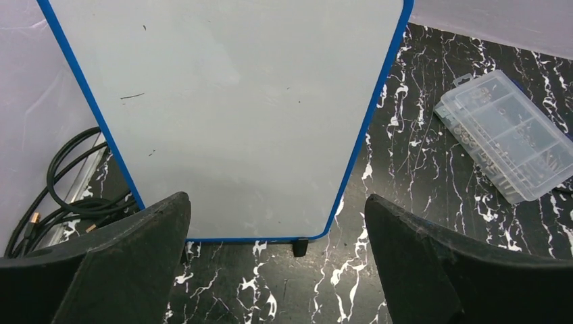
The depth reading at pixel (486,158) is 44cm.
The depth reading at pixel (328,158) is 26cm.
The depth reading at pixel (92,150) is 41cm.
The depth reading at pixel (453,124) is 47cm.
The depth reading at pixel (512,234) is 42cm.
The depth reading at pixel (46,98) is 35cm.
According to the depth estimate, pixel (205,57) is 18cm from the camera.
